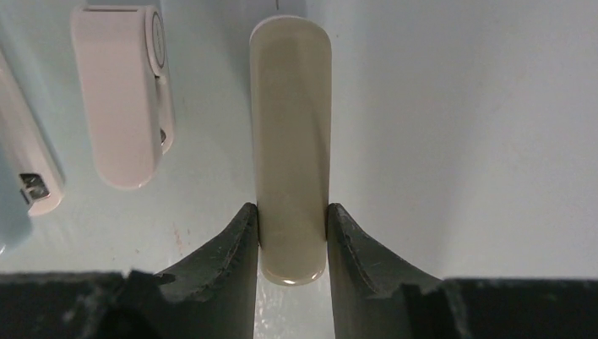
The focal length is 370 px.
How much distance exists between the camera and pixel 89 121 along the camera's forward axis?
129mm

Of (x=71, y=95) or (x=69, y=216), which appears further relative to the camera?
(x=69, y=216)

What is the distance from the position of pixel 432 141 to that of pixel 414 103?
26 millimetres

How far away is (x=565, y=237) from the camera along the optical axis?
255 mm

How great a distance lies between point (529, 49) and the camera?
0.603 ft

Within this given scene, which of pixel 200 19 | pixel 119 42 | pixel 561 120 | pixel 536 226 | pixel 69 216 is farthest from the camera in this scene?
pixel 536 226

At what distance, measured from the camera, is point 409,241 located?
231 mm

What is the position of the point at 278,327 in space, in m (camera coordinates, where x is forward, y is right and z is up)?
(0.248, -0.014, -0.108)

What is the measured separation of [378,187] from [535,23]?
113 millimetres

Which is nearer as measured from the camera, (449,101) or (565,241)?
(449,101)

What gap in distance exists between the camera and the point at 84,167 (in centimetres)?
17.2

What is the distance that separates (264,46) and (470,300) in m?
0.10

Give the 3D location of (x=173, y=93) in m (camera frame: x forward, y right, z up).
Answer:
(0.164, -0.057, 0.034)

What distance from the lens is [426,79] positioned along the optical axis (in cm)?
18.2

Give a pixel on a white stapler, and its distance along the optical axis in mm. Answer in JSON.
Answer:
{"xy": [124, 91], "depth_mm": 127}

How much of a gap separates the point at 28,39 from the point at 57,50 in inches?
0.43

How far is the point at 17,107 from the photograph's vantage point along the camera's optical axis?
5.81 inches

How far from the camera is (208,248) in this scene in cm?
9.7
